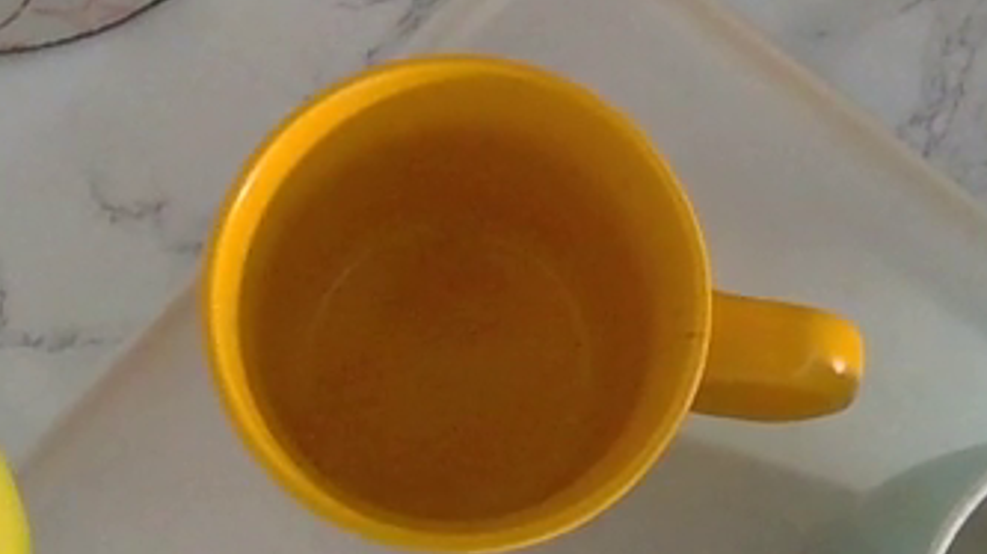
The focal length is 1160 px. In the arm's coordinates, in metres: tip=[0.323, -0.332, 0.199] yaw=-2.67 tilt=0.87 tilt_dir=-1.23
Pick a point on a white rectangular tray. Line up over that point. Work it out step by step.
White rectangular tray: at (543, 22)
Going straight down, the gripper lands at: (525, 536)
Error right in the image ≈ 0.009 m
Error up in the image ≈ 0.131 m
Image right, in the arm's axes = (cos(yaw), sin(yaw)) = (cos(-2.67), sin(-2.67)) = (-0.891, -0.454)
Image up, in the arm's axes = (-sin(yaw), cos(yaw)) = (0.454, -0.891)
Move = error right * image right + error up * image up = 0.009 * (-0.891, -0.454) + 0.131 * (0.454, -0.891) = (0.051, -0.121) m
Target = tip + move = (0.323, -0.332) + (0.051, -0.121) = (0.374, -0.453) m
Length of the move = sqrt(0.051^2 + (-0.121)^2) = 0.131 m
Lined up already (within 0.02 m)? 0.131 >= 0.02, so no
